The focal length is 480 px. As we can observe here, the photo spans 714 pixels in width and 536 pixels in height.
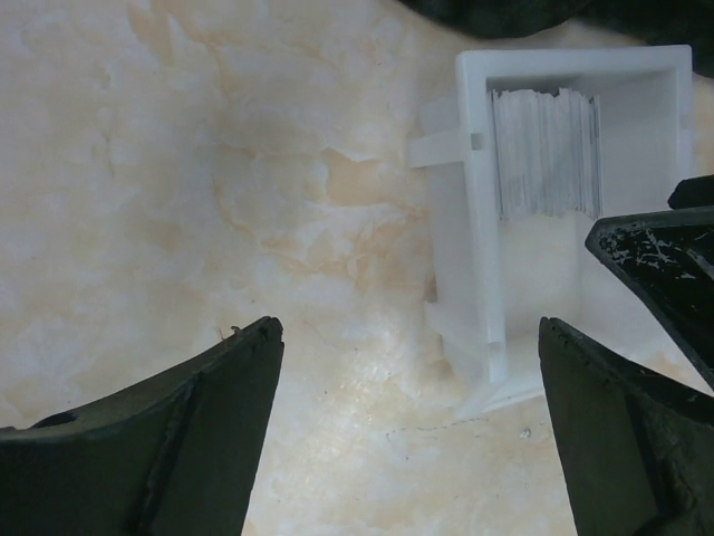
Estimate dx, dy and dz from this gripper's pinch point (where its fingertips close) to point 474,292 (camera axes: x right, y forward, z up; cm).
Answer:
(3.5, 5.8, 0.9)

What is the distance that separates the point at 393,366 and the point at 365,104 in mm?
148

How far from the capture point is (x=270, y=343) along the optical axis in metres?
0.14

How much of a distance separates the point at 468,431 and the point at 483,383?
0.335 feet

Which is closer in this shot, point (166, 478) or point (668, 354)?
point (166, 478)

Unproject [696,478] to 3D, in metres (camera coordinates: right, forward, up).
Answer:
(0.048, 0.063, -0.030)

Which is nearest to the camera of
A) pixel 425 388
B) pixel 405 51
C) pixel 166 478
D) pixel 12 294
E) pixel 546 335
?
pixel 166 478

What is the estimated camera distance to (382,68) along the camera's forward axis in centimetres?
25.6

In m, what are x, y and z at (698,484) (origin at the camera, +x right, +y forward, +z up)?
(0.048, 0.062, -0.030)

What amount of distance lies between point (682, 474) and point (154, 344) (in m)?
0.24

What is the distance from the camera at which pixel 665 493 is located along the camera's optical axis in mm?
71

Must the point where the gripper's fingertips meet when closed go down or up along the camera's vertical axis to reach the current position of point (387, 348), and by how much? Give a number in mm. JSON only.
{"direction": "down", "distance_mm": 28}

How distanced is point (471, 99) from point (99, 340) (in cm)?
20.5

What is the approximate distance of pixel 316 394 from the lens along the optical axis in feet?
0.90

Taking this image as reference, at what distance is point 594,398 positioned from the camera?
10.0 cm

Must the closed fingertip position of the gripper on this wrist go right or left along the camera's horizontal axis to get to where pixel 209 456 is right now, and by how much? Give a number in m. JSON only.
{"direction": "left", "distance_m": 0.045}

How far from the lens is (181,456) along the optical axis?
3.44 inches

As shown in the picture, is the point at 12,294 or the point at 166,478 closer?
the point at 166,478

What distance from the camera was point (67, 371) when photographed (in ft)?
0.80

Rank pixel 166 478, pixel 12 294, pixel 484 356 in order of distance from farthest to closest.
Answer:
pixel 12 294
pixel 484 356
pixel 166 478

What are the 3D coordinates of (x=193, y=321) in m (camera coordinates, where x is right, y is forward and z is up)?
(-0.082, 0.253, -0.027)

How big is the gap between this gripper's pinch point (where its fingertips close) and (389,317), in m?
0.13

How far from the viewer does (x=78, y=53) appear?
0.741 ft

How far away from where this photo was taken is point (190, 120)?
0.24 metres

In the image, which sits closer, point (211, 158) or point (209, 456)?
point (209, 456)

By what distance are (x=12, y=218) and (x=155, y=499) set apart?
0.20m

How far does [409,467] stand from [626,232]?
0.21 meters
